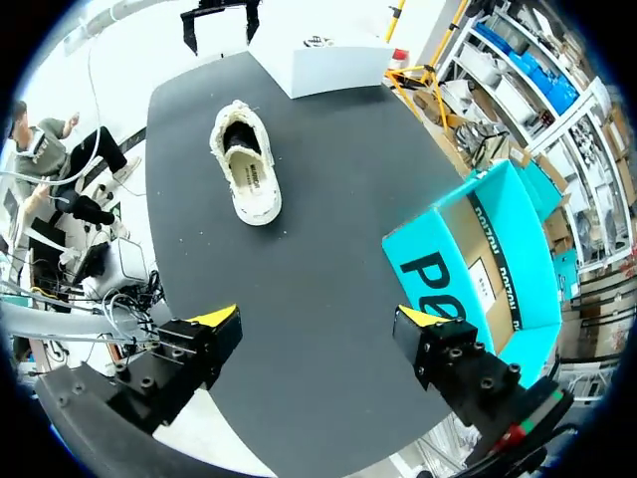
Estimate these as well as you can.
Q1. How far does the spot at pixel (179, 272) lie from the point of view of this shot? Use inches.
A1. 11.5

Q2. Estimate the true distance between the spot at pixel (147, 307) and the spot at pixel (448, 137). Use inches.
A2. 98.6

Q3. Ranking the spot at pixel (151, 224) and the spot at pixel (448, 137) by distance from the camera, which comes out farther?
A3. spot at pixel (448, 137)

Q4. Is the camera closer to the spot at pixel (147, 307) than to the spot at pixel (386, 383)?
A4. no

